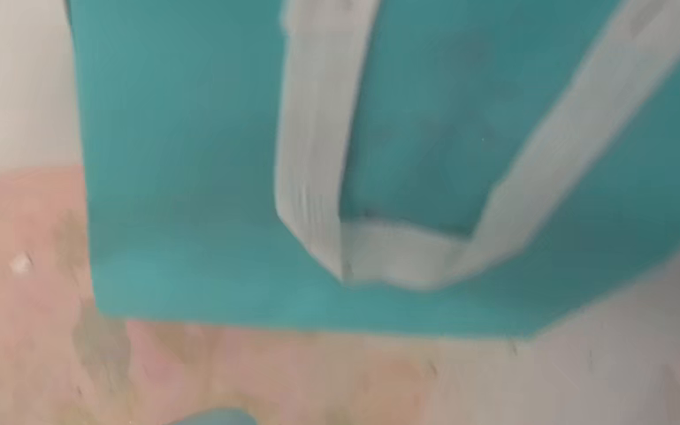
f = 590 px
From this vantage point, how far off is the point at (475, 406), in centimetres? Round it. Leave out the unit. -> 35
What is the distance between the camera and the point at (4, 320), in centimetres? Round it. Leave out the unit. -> 31
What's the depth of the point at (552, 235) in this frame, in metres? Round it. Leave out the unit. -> 0.26
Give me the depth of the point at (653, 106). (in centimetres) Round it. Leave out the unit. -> 22
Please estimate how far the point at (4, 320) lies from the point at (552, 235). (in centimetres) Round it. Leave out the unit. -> 28
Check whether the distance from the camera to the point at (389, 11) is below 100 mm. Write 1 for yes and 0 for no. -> 0
